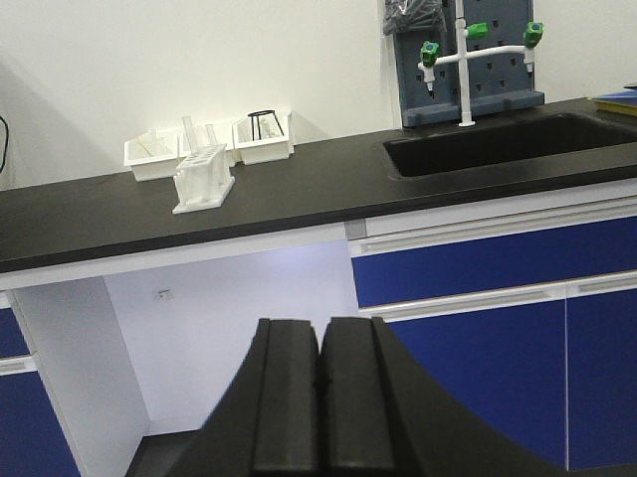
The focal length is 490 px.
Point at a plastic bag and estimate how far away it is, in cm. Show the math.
Location: (414, 20)
Opposite edges: (384, 17), (443, 17)
Apparent size = 443 − 384 = 59 px
True size ≈ 16.2 cm
Depth = focal length × true size / apparent size = 490 × 16.2 / 59 = 134.5 cm
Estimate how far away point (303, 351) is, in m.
0.099
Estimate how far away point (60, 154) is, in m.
1.621
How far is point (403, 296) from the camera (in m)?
0.946
